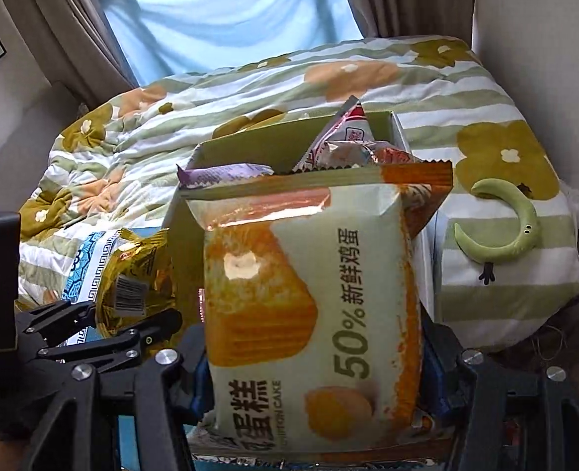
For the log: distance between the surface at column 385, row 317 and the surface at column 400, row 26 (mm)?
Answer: Estimated: 1416 mm.
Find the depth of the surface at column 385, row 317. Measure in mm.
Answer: Around 70 mm.
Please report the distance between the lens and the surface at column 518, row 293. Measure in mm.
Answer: It's roughly 438 mm from the lens.
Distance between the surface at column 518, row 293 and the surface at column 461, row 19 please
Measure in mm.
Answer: Roughly 1160 mm.
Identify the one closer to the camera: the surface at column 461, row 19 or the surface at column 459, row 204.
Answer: The closer one is the surface at column 459, row 204.
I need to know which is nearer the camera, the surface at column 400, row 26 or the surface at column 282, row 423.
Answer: I'd say the surface at column 282, row 423.
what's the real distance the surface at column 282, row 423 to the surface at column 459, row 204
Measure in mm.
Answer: They're about 596 mm apart.
